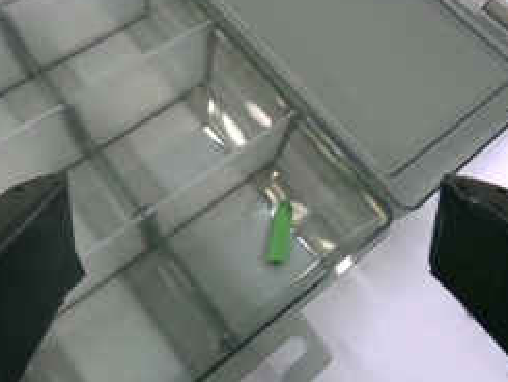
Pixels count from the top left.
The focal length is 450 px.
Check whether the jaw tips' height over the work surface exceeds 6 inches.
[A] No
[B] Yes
A
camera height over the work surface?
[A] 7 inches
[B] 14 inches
A
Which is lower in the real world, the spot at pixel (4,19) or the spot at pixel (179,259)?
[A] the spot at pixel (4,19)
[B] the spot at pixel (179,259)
B
